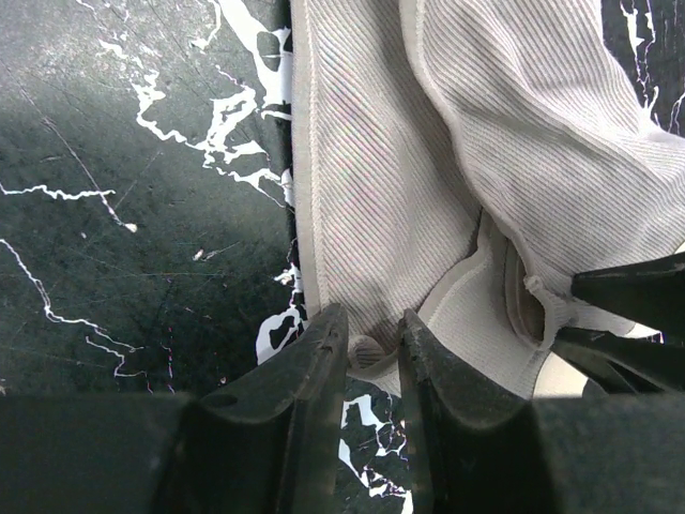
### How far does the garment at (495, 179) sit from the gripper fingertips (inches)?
3 in

